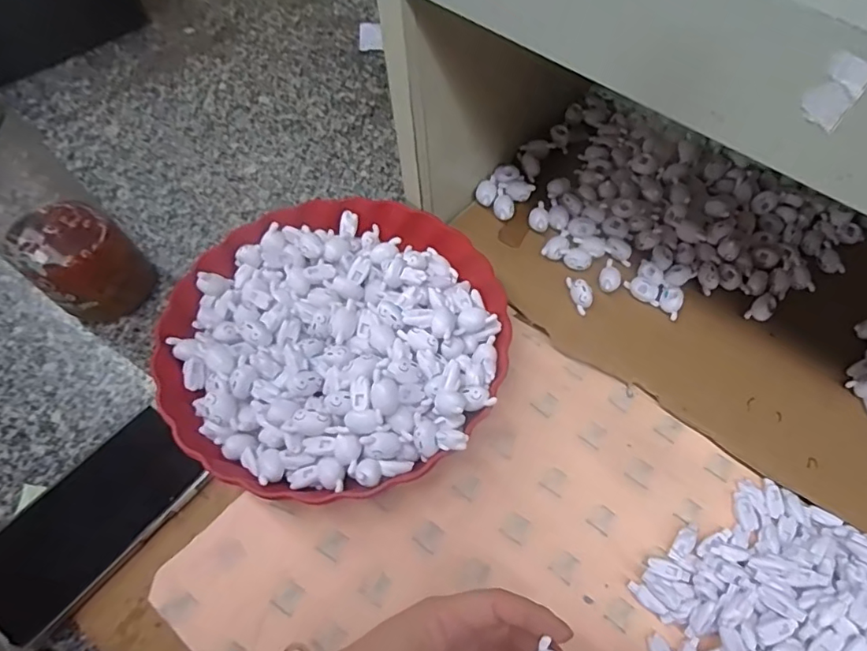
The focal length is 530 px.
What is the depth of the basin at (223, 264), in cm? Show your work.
Edge pixels: (152, 351), (509, 351)
Actual size ≈ 27.0 cm
Size in pixels = 509 - 152 = 357 px
Depth = focal length · actual size / size in pixels = 530 · 27.0 / 357 = 40.1 cm
